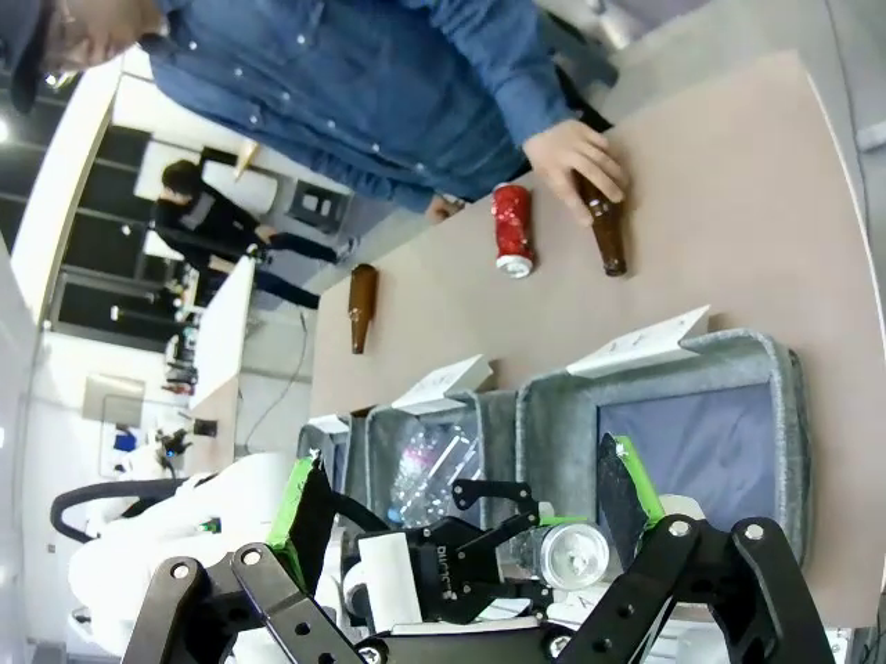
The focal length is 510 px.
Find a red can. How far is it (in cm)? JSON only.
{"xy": [512, 199], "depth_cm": 70.0}
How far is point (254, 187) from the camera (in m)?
4.237
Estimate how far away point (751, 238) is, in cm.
44.6
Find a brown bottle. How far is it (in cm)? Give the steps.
Position in the image: (364, 277)
Endpoints: (358, 353), (365, 264)
Apparent size = √((365 - 358)² + (353 - 264)²) = 89 px
Actual size ≈ 19.0 cm
Depth = focal length · actual size / apparent size = 510 · 19.0 / 89 = 108.9 cm
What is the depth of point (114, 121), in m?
4.800
